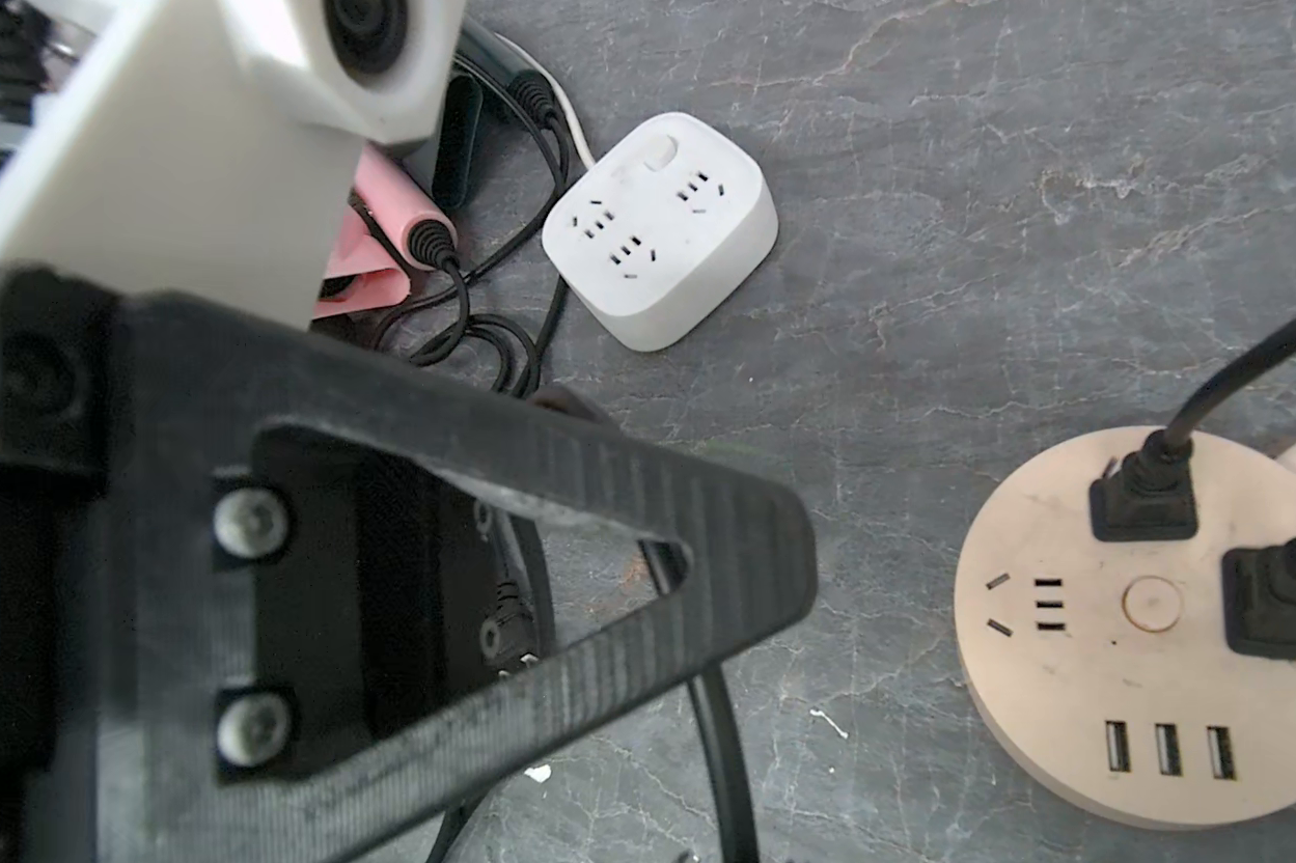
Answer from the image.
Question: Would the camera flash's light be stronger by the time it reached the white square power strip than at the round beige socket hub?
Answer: no

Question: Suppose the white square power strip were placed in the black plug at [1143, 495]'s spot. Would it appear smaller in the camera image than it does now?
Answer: no

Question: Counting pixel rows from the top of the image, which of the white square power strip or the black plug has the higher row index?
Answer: the black plug

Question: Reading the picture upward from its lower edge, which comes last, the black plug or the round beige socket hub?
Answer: the black plug

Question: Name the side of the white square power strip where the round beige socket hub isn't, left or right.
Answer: left

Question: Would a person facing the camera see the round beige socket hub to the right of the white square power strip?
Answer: no

